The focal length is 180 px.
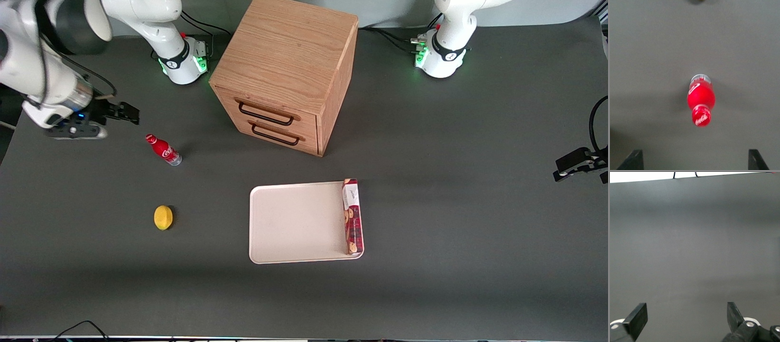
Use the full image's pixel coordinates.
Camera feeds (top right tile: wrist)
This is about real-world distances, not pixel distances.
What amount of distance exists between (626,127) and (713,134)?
0.22 metres

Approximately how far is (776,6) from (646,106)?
1.229 feet

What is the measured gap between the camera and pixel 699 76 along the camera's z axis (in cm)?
40.8

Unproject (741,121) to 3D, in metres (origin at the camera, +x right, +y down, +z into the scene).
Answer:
(0.119, 0.095, 0.451)

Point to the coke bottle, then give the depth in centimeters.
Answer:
(701, 100), 29.0 centimeters

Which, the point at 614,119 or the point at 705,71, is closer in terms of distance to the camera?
the point at 705,71

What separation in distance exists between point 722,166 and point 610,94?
34.7 cm

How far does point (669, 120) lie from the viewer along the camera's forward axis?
1.475ft

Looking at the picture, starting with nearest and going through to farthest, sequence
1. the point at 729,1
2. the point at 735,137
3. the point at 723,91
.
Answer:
the point at 729,1
the point at 723,91
the point at 735,137

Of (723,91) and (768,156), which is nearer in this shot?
(723,91)

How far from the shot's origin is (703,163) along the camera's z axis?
0.48 meters

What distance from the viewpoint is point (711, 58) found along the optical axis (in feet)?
1.36

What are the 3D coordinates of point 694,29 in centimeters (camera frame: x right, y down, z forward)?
(0.0, -12.1, 39.9)

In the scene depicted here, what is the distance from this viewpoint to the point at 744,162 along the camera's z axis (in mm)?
480

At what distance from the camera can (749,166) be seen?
0.13 metres

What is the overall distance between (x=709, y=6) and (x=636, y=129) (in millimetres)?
340

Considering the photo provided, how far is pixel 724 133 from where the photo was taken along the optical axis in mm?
459

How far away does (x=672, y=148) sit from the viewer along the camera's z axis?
469 millimetres
